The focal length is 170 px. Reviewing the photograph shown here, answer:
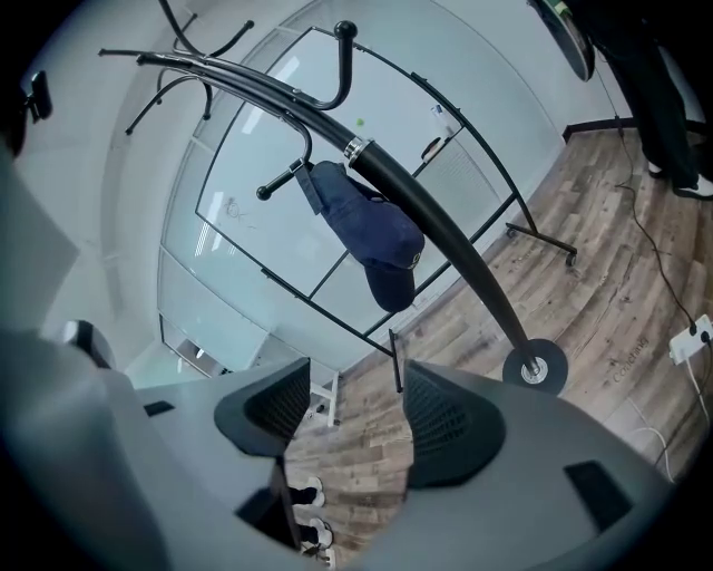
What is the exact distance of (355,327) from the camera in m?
1.343

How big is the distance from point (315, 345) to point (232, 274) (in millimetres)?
935

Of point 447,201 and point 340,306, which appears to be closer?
point 447,201

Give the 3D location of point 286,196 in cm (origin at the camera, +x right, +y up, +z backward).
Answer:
(-31.5, 37.2, -66.7)

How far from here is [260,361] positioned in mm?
1133

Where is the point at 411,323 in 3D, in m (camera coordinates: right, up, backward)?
(0.429, -0.345, -1.297)

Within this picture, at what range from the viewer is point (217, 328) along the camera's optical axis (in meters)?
1.450

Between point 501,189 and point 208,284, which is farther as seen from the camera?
point 208,284

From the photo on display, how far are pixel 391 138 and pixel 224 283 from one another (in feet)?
5.112

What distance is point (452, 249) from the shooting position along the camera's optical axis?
237mm

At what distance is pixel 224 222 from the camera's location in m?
0.727

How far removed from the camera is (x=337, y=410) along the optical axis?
4.194 feet

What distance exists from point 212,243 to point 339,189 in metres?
1.456

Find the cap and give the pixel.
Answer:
(373, 241)

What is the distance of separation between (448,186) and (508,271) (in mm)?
630

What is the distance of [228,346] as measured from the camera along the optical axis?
1554 mm

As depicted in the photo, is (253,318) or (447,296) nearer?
(447,296)

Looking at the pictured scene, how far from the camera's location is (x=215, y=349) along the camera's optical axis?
161.7 centimetres
